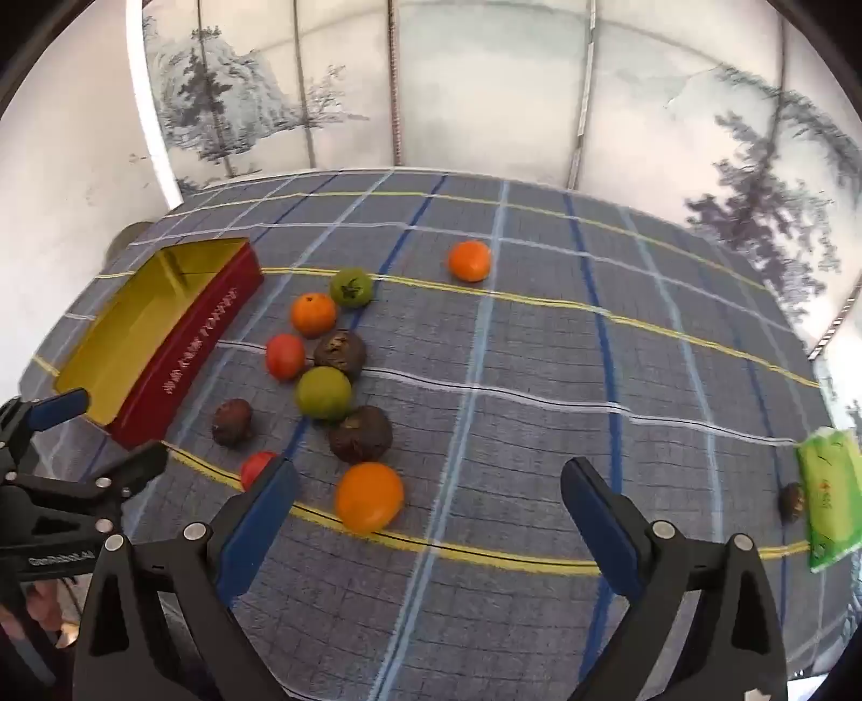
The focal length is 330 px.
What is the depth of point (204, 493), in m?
0.175
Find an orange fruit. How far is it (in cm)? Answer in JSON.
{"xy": [369, 495], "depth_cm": 15.7}
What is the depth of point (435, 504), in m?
0.179
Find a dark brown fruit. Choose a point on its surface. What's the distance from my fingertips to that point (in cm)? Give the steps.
Where the fingertips would meet: pixel (430, 458), depth ≈ 12.9 cm
Dark brown fruit: pixel (363, 437), depth ≈ 17.9 cm
Forward = object depth − fingertip depth = 17.9 − 12.9 = 5.0 cm
Right of the fingertips ≈ -3.6 cm
Down from the fingertips ≈ 0.2 cm
Total distance = √(forward² + right² + down²) = √(5.0² + (-3.6)² + 0.2²) = 6.2 cm
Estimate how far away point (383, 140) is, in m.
0.814
